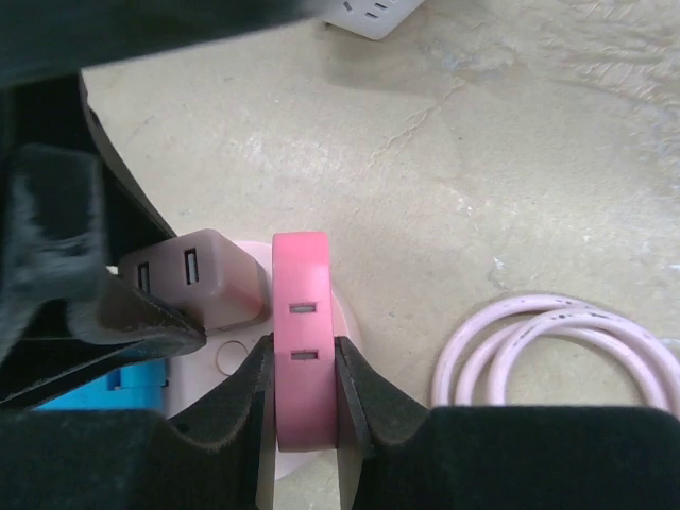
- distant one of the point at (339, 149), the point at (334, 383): The point at (339, 149)
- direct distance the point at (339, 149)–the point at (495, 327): 0.112 m
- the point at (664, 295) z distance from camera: 0.197 m
